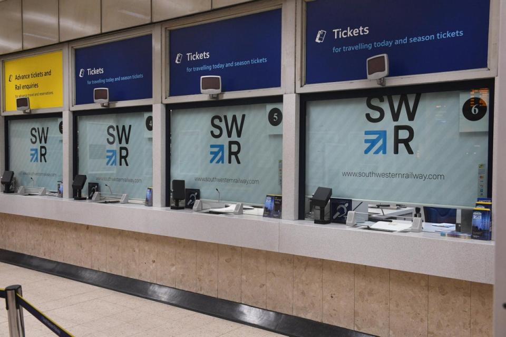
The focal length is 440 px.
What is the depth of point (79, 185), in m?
6.047
